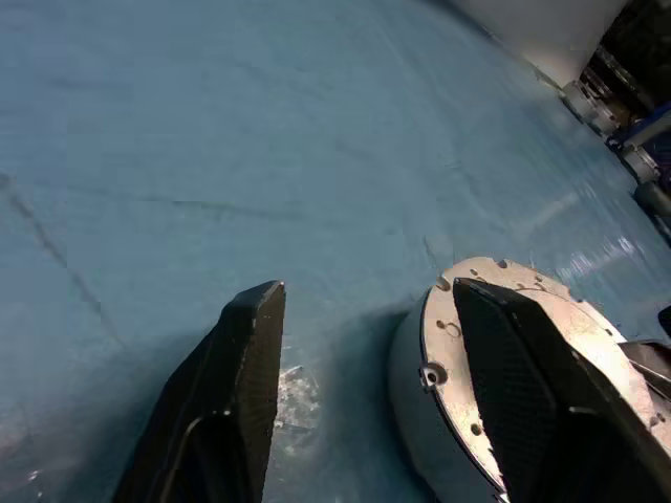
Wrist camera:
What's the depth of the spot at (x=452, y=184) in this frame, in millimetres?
The depth is 293 mm.
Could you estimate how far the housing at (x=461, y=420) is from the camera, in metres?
That's 0.118 m.
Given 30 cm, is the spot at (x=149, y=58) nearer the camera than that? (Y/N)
Y
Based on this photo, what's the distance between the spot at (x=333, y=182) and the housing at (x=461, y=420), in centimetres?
Around 12.8 cm, point to point.
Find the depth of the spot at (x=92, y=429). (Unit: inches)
That's 3.7 in.
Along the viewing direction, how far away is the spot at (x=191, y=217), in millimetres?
Looks like 143 mm.
